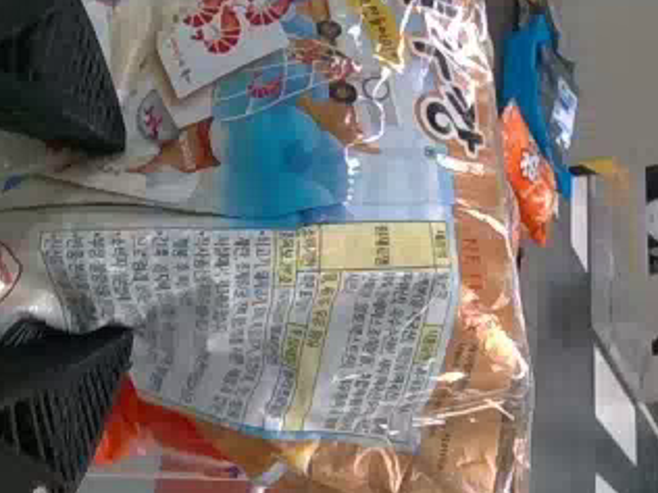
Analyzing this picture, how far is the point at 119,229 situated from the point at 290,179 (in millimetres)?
35

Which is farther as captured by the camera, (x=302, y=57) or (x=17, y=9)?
(x=302, y=57)

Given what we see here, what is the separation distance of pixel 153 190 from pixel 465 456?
8.9 centimetres

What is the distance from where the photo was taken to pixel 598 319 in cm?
525.5

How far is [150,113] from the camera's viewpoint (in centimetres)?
17.6

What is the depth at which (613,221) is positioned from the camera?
17.930ft

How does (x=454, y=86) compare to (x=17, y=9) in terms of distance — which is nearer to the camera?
(x=17, y=9)

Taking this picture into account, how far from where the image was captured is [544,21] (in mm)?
1602

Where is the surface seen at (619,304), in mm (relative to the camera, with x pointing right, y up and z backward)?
(1945, -392, -5348)

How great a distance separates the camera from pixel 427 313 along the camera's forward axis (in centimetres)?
17.0

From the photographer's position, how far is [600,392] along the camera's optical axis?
5160 millimetres

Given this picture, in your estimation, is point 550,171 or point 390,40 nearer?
point 390,40

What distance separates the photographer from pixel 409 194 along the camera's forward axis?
0.557 feet

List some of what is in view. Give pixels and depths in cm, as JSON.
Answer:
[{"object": "bag", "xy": [332, 177], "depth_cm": 16.5}]

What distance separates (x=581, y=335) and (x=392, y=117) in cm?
506.9

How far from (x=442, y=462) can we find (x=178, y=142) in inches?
3.53

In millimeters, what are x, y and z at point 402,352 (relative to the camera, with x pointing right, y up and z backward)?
(16, -22, -172)

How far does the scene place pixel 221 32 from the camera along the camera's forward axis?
0.173m
